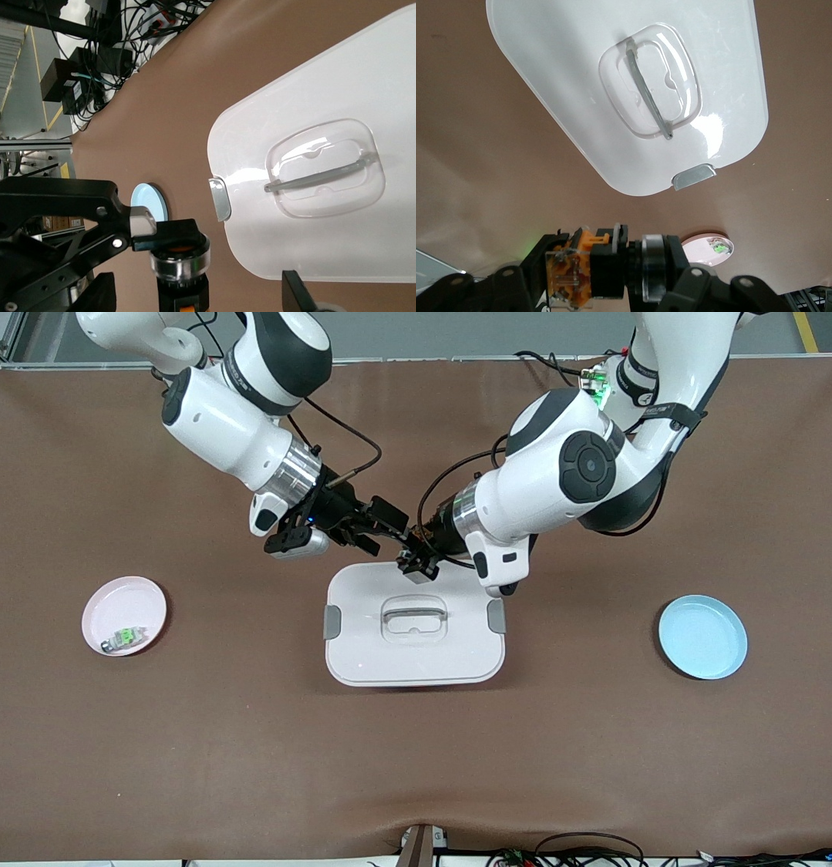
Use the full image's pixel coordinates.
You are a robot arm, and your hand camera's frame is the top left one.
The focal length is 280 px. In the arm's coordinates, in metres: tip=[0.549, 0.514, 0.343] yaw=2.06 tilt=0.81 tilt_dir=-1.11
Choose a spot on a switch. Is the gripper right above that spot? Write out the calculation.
Switch: at (183, 290)
Going straight down, the gripper lands at: (337, 217)
Gap right in the picture ≈ -0.012 m
Gap up in the picture ≈ -0.013 m
Picture right, in the arm's axes = (cos(yaw), sin(yaw)) = (cos(2.06), sin(2.06)) = (-0.470, 0.883)
Picture up, in the arm's axes = (-sin(yaw), cos(yaw)) = (-0.883, -0.470)
Move = gap right × picture right + gap up × picture up = -0.012 × (-0.470, 0.883) + (-0.013) × (-0.883, -0.470) = (0.017, -0.004) m
Target = tip + move = (0.549, 0.514) + (0.017, -0.004) = (0.566, 0.510) m
Distance to move = √(0.017² + (-0.004)²) = 0.017 m
Lined up (within 0.02 m)? 0.017 < 0.02, so yes
